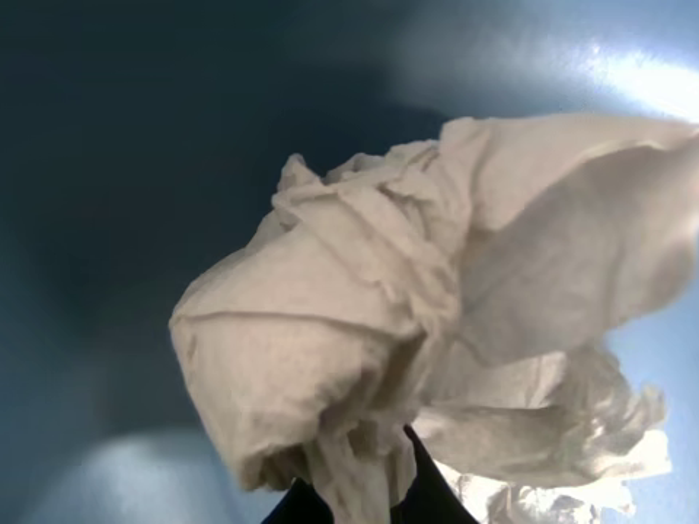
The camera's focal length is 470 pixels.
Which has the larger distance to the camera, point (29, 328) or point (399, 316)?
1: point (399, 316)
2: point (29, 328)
2: point (29, 328)
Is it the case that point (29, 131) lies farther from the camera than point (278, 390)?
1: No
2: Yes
2: Yes
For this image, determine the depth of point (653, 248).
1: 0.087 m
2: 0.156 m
1: 0.087 m
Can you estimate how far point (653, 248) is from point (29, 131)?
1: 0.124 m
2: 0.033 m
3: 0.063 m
1: 0.124 m
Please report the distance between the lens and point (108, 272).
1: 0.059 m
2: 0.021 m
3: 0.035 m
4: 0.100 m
4: 0.100 m
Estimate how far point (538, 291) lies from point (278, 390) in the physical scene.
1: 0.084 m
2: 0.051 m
2: 0.051 m
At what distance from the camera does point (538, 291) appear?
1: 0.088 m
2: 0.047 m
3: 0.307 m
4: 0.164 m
1: 0.088 m
